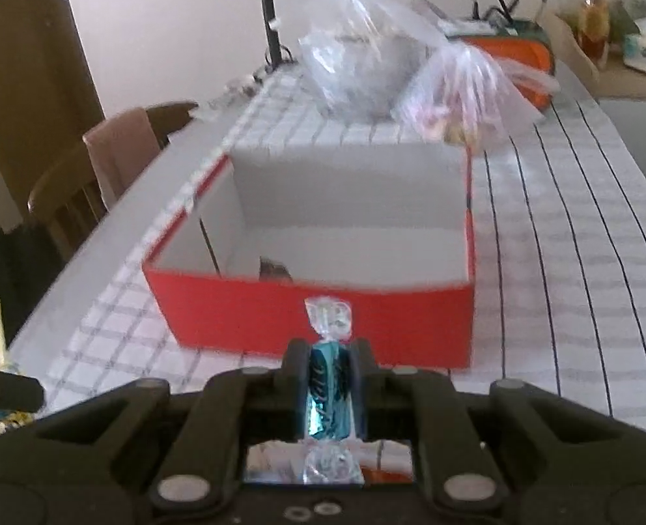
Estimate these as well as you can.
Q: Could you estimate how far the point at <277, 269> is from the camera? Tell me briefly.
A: Somewhere near 48.9 centimeters.
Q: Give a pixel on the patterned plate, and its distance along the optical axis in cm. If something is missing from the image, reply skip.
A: skip
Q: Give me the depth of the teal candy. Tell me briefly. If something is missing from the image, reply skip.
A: Somewhere near 11.5 centimeters.
